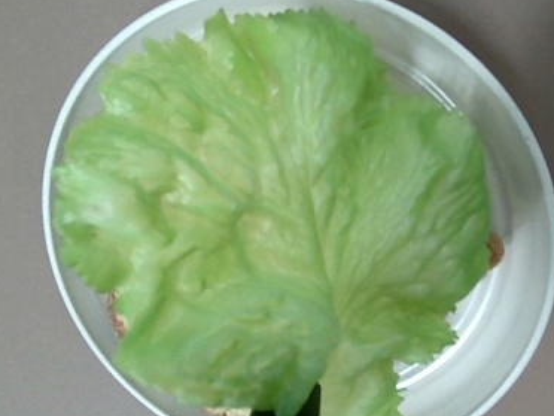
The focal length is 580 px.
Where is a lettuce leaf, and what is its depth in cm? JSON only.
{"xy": [274, 213], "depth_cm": 13.7}
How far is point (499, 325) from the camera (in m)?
0.222
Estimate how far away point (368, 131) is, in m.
0.142
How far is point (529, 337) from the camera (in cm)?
21.8
